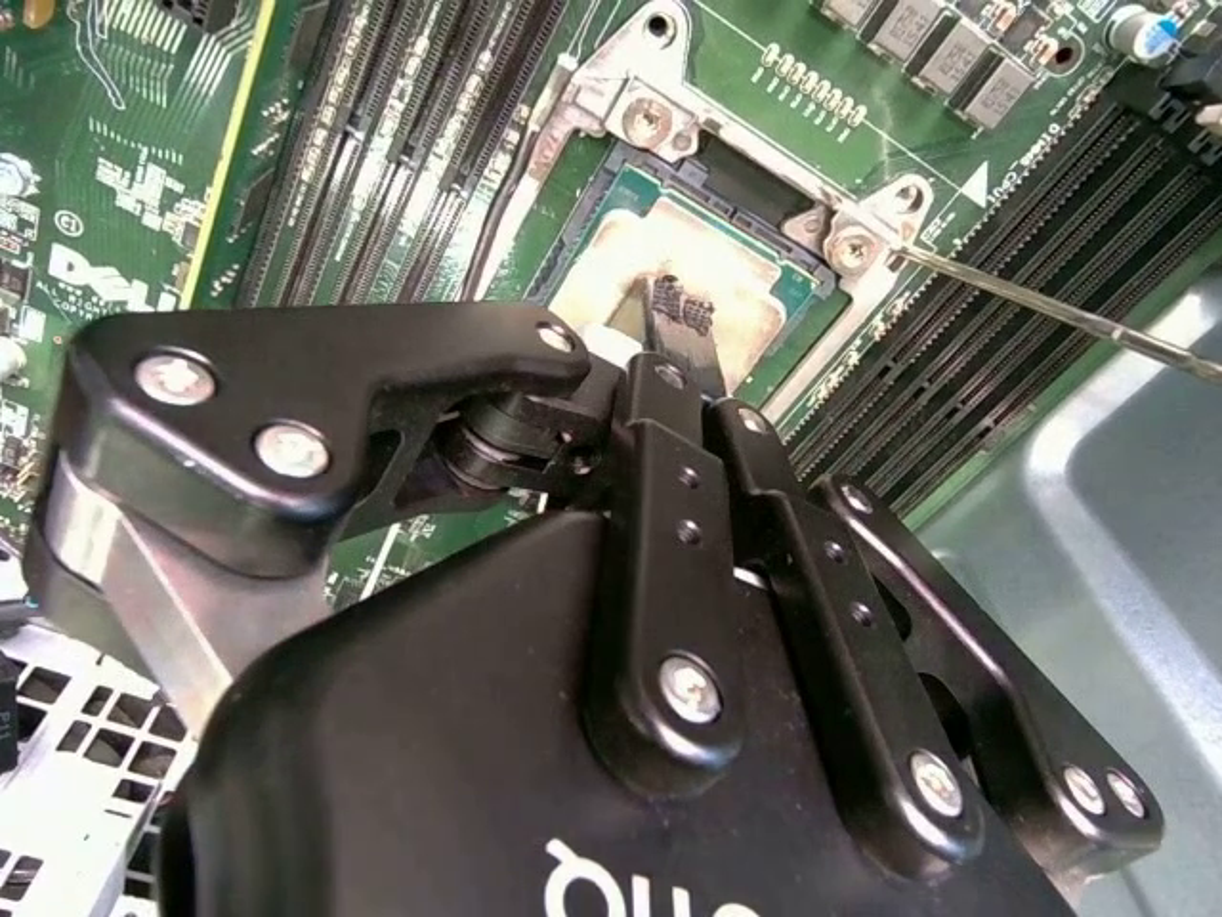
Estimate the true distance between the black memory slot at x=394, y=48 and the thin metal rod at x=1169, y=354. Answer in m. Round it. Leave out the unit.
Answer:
0.13
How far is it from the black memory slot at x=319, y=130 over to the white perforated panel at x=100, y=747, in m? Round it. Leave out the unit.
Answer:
0.21
